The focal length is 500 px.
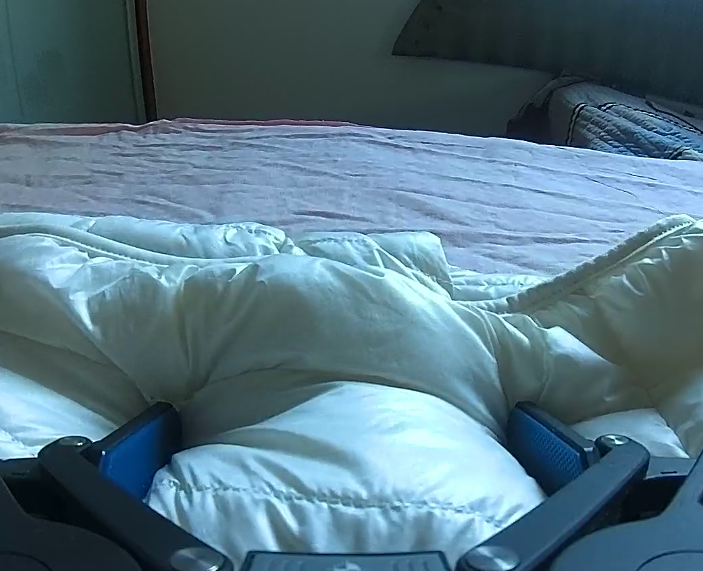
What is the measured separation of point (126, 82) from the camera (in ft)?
4.171

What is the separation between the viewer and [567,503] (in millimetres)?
69

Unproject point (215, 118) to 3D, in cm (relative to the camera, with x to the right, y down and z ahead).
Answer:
(-39.8, -48.9, 138.1)

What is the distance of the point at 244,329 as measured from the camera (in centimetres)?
13.1

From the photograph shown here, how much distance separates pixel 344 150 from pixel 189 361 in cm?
35.4

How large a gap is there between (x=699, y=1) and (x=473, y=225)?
113.9 cm

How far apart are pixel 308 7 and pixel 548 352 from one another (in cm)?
127.7

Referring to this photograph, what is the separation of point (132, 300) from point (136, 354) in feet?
0.053

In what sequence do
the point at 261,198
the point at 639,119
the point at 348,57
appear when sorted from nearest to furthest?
the point at 261,198
the point at 639,119
the point at 348,57

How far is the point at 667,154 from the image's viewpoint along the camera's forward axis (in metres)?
0.577

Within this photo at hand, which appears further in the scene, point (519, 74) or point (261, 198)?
point (519, 74)

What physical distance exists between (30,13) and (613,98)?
49.61 inches

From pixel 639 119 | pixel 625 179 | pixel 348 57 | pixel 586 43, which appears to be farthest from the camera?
pixel 348 57

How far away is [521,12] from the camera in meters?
1.031

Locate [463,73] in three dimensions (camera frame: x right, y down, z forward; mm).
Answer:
(282, -535, 1172)

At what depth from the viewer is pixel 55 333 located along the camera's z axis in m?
0.136

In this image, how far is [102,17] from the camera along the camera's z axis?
1093 mm

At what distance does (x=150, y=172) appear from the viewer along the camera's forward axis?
413 millimetres

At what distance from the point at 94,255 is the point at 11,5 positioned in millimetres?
1083

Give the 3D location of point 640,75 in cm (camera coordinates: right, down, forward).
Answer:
(71.4, -52.2, 102.2)

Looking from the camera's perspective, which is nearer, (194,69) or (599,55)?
(599,55)

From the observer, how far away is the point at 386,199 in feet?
1.194

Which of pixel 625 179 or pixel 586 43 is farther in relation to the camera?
pixel 586 43
